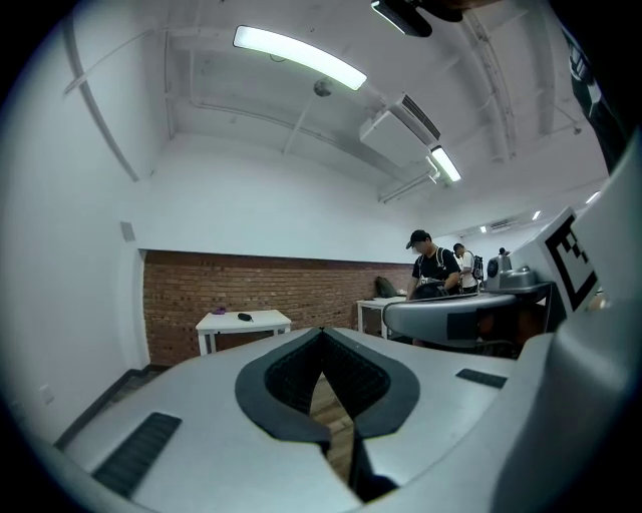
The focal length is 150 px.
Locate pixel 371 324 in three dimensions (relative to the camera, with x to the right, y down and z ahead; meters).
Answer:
(0.954, 1.255, 2.553)

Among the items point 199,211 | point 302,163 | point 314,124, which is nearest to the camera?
point 199,211

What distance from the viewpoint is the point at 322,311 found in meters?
2.200

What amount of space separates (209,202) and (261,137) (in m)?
1.293

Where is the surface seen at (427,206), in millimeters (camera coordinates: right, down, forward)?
(3230, -1465, 3843)

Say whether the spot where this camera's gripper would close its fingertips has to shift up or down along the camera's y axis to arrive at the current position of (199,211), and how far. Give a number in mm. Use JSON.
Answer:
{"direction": "up", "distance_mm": 572}

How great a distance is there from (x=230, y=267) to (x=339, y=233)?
1.676m

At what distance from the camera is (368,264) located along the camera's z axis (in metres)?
2.858

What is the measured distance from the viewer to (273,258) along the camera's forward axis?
1990 millimetres

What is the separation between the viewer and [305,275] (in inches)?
85.61

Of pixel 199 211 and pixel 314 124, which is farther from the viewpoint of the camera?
pixel 314 124

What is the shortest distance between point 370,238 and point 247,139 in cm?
271.6

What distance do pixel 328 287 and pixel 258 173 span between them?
1.985m

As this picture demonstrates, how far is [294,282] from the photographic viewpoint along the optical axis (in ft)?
6.813

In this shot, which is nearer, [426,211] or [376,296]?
[376,296]

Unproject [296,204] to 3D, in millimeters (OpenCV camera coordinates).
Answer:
(-337, -746, 2132)

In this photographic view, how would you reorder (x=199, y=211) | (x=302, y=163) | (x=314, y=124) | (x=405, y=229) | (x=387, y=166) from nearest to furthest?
1. (x=199, y=211)
2. (x=314, y=124)
3. (x=302, y=163)
4. (x=387, y=166)
5. (x=405, y=229)

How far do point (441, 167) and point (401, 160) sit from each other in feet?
4.656

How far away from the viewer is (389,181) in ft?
10.254

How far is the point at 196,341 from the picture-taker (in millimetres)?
1336

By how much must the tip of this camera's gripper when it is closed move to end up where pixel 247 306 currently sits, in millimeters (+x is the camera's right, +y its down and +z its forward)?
(-898, 569, 1605)

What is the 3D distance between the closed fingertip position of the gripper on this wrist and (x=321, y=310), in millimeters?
2225

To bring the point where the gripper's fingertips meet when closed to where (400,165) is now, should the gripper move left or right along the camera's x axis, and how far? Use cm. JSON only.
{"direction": "right", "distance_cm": 133.2}

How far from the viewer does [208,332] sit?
3.344ft

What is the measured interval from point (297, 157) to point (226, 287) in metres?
2.277

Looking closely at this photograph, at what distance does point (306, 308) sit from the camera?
209.0 centimetres

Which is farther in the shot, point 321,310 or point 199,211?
point 321,310
